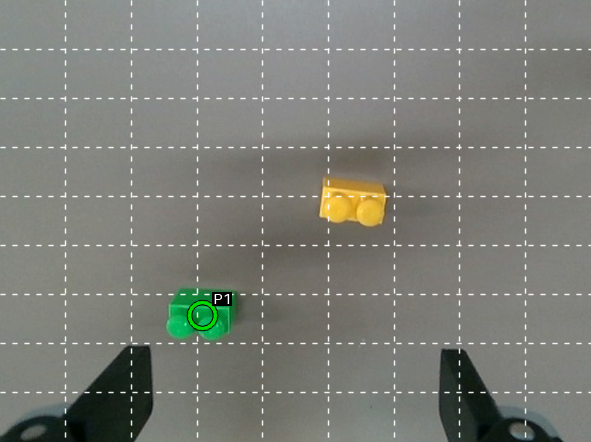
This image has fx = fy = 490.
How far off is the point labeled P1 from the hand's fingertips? 14.3 in
